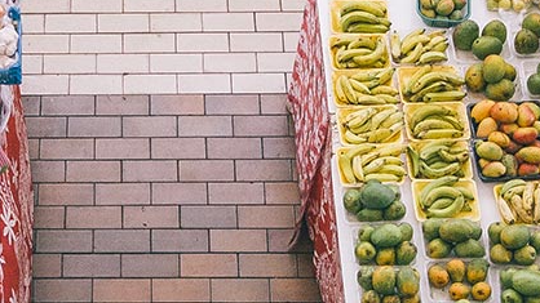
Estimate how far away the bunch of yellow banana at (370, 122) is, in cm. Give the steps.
Edges: (337, 125), (403, 122)
Physical size: about 37.0 cm
Size in pixels = sqrt((403 - 337)^2 + (125 - 122)^2) = 66 px
Focal length: about 1120 px
Depth = focal length * physical size / size in pixels = 1120 * 37.0 / 66 = 627.9 cm
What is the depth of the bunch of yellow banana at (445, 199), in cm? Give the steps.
Edges: (415, 197), (476, 197)
Physical size: about 33.0 cm
Size in pixels = 476 - 415 = 61 px
Depth = focal length * physical size / size in pixels = 1120 * 33.0 / 61 = 605.9 cm
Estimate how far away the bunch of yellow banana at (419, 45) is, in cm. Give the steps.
Edges: (391, 47), (449, 47)
Physical size: about 33.9 cm
Size in pixels = 449 - 391 = 58 px
Depth = focal length * physical size / size in pixels = 1120 * 33.9 / 58 = 654.6 cm
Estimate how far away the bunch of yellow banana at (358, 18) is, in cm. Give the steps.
Edges: (333, 16), (388, 17)
Physical size: about 32.6 cm
Size in pixels = sqrt((388 - 333)^2 + (17 - 16)^2) = 55 px
Depth = focal length * physical size / size in pixels = 1120 * 32.6 / 55 = 663.9 cm
